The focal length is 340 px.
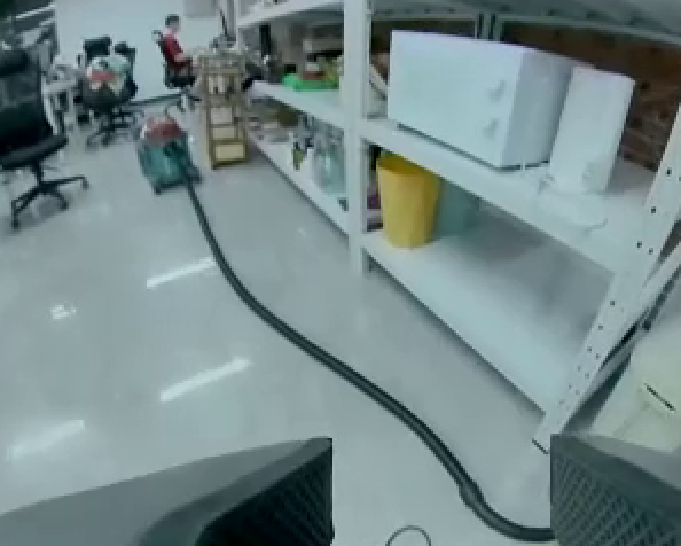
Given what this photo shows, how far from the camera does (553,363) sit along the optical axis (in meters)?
0.784

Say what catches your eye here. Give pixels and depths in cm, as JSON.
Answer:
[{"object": "hose", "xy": [329, 363], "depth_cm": 108.3}]

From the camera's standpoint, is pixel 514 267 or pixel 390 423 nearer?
pixel 390 423

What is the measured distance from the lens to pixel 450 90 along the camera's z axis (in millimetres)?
731

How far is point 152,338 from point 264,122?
75.09 inches

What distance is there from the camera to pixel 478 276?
3.635 feet

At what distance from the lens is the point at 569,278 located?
3.431 feet

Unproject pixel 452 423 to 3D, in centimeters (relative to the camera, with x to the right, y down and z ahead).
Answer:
(29.4, 42.2, 88.1)

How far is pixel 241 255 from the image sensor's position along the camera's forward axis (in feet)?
5.474

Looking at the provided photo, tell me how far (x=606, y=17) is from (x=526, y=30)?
0.419 meters

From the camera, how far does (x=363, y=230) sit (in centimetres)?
136.6

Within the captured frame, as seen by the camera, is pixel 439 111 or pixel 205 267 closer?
pixel 439 111

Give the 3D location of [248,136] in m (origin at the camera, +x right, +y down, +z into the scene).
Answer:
(-0.786, -1.107, 2.844)

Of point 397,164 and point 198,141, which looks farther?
point 198,141

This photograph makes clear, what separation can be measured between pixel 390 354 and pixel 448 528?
558mm

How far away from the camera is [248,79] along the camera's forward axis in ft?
7.858

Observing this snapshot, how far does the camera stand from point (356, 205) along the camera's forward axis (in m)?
1.326

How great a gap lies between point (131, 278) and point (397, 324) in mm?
1228
